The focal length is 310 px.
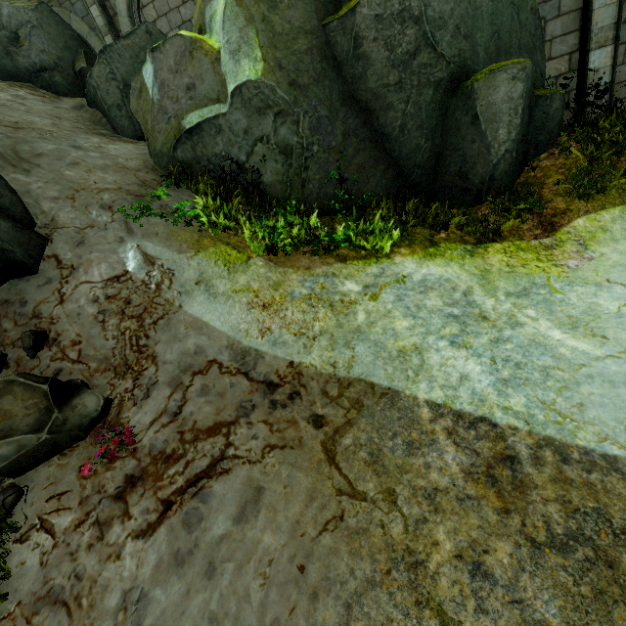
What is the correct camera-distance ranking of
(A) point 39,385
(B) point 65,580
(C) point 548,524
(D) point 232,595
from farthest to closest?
1. (A) point 39,385
2. (B) point 65,580
3. (D) point 232,595
4. (C) point 548,524

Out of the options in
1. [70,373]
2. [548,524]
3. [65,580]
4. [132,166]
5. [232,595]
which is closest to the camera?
[548,524]

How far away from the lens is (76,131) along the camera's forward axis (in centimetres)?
799

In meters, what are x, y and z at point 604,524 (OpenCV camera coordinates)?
(2.28, 1.65, 2.44)

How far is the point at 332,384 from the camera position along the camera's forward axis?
3.91 m

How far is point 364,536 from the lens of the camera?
112 inches

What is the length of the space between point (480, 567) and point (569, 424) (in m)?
1.57

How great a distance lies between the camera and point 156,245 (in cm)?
557

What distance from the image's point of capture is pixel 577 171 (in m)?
5.57

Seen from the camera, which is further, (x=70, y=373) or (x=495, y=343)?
(x=70, y=373)

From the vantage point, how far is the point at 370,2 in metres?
5.62

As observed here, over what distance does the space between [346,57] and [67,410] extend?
769 centimetres

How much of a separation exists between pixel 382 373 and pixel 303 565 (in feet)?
6.92

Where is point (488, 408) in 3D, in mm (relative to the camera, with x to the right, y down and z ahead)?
(1871, 1016, 3336)

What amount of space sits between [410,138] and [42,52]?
39.9ft

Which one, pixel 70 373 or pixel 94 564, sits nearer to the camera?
pixel 94 564

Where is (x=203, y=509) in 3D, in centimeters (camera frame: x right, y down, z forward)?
(-110, 198, 316)

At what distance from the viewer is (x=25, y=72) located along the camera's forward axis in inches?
383

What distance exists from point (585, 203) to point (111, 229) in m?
8.27

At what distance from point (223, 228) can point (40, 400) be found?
151 inches

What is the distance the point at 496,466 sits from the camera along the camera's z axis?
9.65ft

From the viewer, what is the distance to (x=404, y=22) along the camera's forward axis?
5.54 metres

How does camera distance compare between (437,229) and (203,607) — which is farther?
(437,229)
